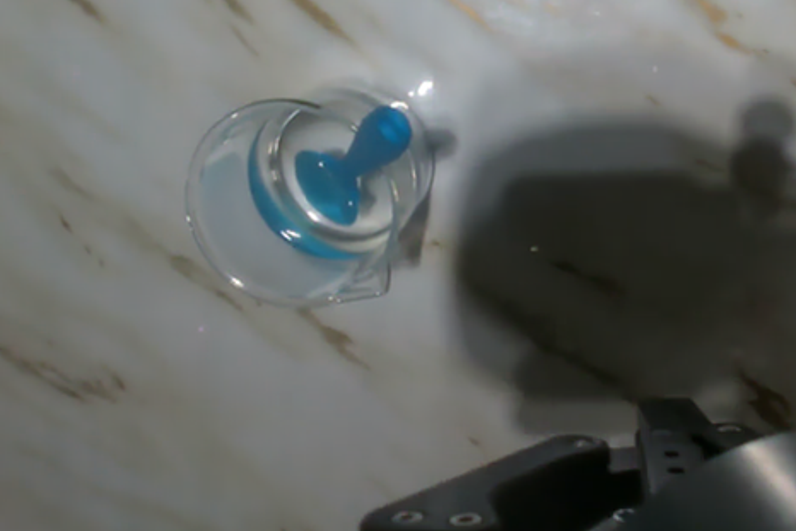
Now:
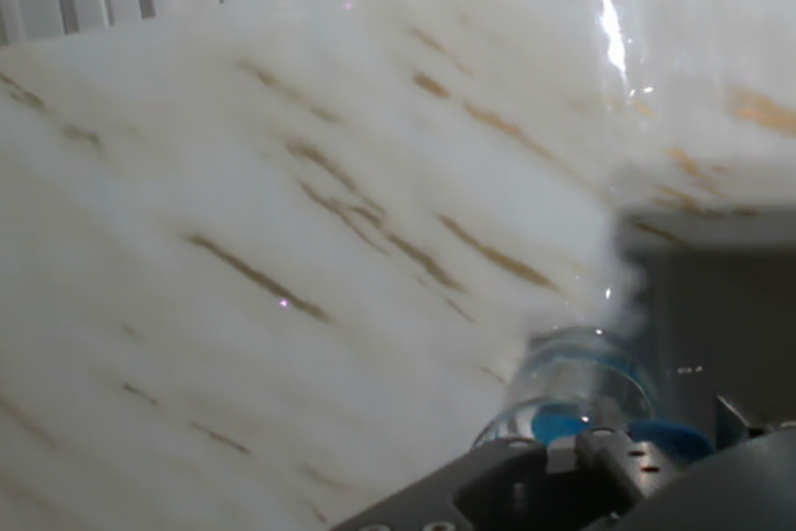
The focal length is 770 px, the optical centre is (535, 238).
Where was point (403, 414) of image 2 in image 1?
[167, 136]
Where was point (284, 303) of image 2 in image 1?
out of view
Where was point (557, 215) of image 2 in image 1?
out of view
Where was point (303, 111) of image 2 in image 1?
out of view
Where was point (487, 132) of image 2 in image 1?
out of view
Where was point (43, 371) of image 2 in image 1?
out of view
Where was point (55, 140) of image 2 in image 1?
out of view
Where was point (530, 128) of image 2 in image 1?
out of view
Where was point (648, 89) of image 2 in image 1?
out of view
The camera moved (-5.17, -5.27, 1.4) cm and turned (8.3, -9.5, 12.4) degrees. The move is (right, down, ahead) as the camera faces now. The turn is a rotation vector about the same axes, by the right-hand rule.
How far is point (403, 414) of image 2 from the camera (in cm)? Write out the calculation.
Same point in image 1: (167, 136)
Lens distortion: small
Without the rotation = (167, 136) rotated by (-8.3, 9.5, -12.4) degrees = (313, 313)
Shift in y = 313 - 414 = -101 px
Pixels from centre = 313 - 238 = 75 px
Depth = (focal length * move down - pixels from centre * move ahead) / shift = (770 * (-5.27) - 75 * 1.4) / (-101) = (-4057.9 - 105) / (-101) = -4162.9 / (-101) = 41.2 cm
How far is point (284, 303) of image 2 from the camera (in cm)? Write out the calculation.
Same point in image 1: out of view, so can't triangulate
Depth: about 41.8 cm
